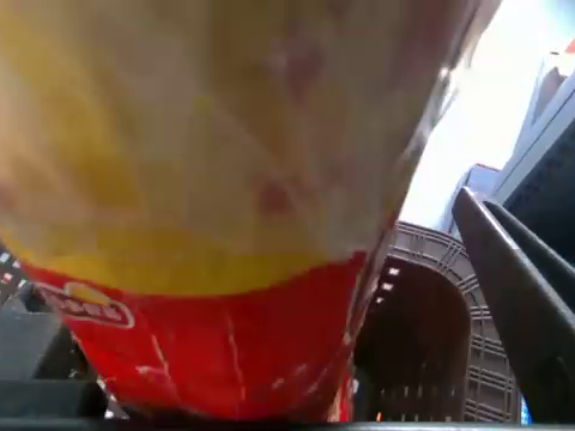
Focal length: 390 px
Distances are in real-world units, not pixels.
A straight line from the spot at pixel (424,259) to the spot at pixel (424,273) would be 0.6 centimeters long.
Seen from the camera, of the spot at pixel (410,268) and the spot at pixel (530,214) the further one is the spot at pixel (530,214).
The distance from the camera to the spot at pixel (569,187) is 50.1 centimeters.
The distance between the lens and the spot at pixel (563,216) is 52.8 centimeters.
